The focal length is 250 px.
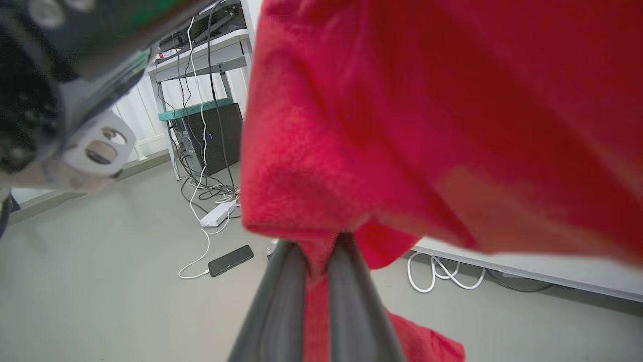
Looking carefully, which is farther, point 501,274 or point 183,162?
point 183,162

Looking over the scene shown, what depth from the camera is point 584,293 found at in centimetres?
57.3

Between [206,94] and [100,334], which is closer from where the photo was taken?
[100,334]

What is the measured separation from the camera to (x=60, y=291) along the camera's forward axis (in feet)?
3.160

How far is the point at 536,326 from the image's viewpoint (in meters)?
0.534

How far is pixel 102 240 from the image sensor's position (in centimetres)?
128.7

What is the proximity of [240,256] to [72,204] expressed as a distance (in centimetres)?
199.1

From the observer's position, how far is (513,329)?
541 millimetres

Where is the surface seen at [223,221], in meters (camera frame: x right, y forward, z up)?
(-0.481, 1.235, -0.209)

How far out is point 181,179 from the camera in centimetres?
195.7

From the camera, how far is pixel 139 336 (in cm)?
70.5

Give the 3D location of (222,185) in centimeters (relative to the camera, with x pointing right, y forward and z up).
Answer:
(-64.7, 165.3, -3.8)

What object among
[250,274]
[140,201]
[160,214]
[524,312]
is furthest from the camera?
[140,201]

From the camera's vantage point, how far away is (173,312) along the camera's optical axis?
0.767 metres

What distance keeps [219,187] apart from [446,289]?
4.651ft

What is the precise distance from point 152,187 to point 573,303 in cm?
237.0

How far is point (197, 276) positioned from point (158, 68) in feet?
3.645

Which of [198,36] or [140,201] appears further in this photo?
[140,201]

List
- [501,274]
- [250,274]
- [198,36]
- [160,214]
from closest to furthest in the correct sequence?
1. [501,274]
2. [250,274]
3. [198,36]
4. [160,214]

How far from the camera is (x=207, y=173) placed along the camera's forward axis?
1874mm

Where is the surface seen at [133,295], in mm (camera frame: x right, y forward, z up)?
(-673, 870, -417)

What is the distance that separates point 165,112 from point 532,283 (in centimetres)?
200.8

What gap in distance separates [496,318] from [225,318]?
2.347 ft
